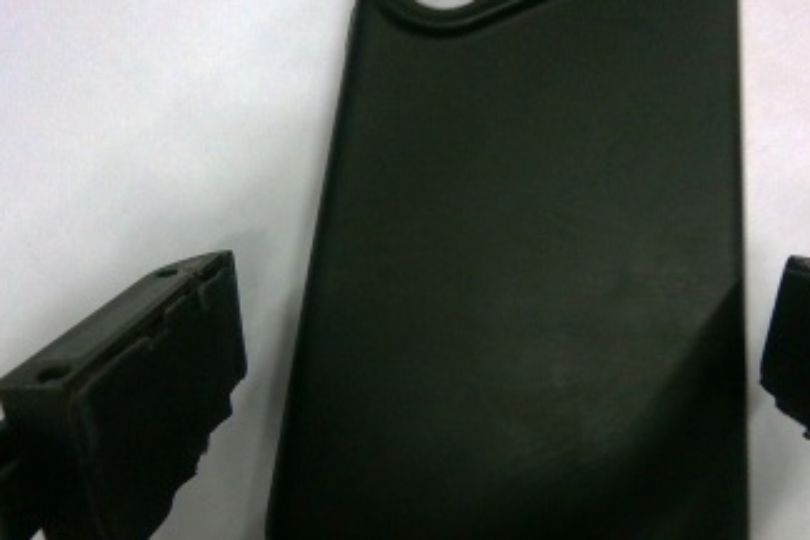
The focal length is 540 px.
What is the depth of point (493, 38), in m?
0.104
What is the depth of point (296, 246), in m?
0.105
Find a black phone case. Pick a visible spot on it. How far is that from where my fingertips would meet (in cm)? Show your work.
Where the fingertips would meet: at (498, 291), depth ≈ 11.4 cm
Black phone case: at (513, 418), depth ≈ 8.8 cm
Ahead = object depth - fingertip depth = 8.8 - 11.4 = -2.6 cm
Right of the fingertips ≈ 0.0 cm
Down from the fingertips ≈ 1.9 cm
Distance = √(ahead² + right² + down²) = √((-2.6)² + 0.0² + 1.9²) = 3.2 cm
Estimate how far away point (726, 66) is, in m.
0.103
